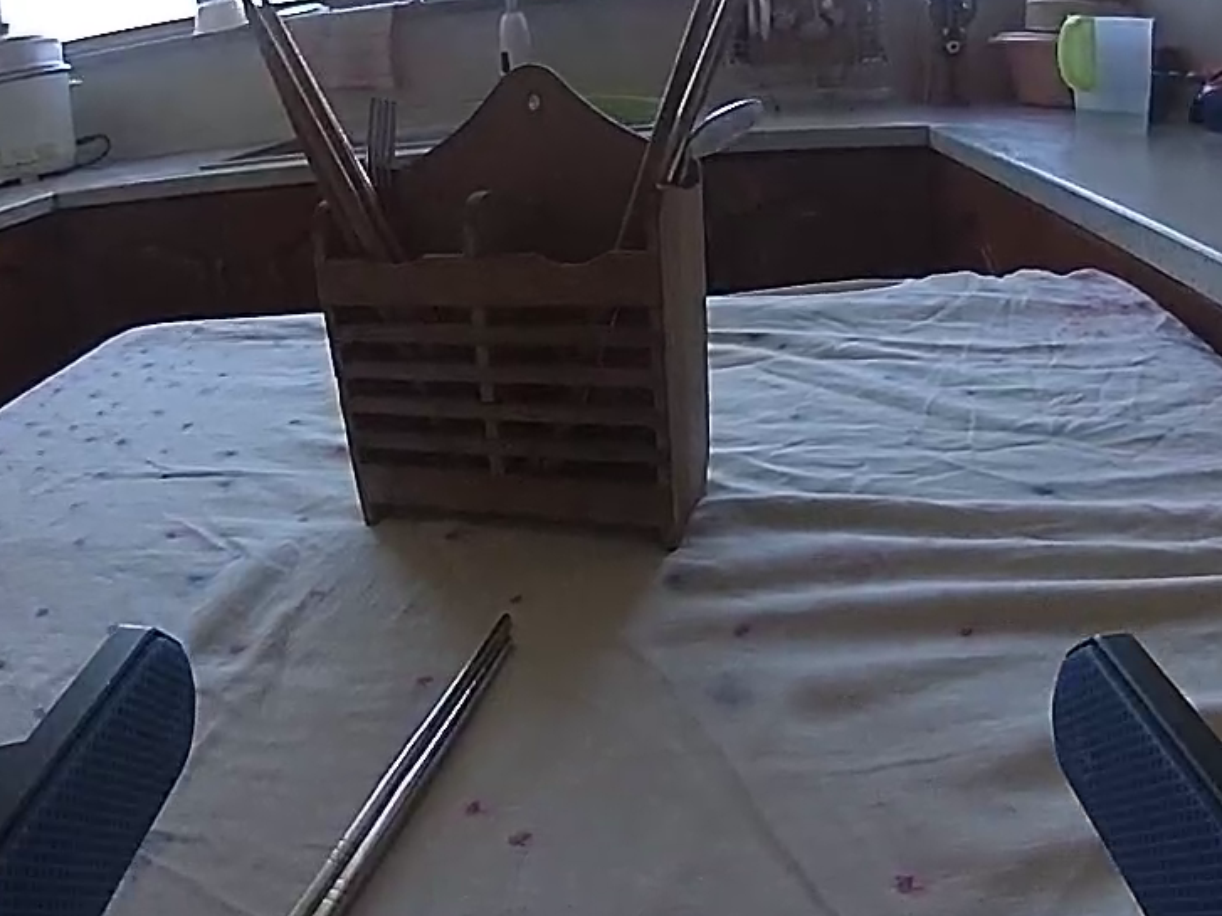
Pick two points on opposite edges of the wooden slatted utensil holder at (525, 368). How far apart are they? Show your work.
Physical span ≈ 18.7 cm
Opposite edges: (506, 76), (518, 520)
Span in pixels = √((518 − 506)² + (520 − 76)²) = 444 px
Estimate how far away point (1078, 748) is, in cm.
9.8
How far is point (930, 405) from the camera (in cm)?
51.1
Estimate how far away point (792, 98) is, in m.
1.813
